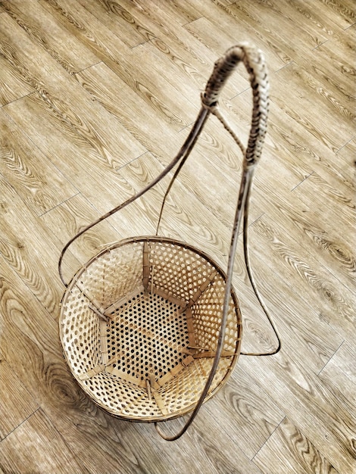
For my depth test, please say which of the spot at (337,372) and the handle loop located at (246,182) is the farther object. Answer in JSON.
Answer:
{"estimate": "spot at (337,372)"}
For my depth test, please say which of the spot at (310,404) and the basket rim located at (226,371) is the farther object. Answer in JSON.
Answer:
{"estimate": "spot at (310,404)"}
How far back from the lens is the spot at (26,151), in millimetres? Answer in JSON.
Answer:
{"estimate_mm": 982}
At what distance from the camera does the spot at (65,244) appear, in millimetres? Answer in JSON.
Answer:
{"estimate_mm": 900}
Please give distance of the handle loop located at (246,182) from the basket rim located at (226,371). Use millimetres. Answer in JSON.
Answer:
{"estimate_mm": 266}
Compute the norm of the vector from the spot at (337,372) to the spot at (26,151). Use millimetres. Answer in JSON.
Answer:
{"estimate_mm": 677}
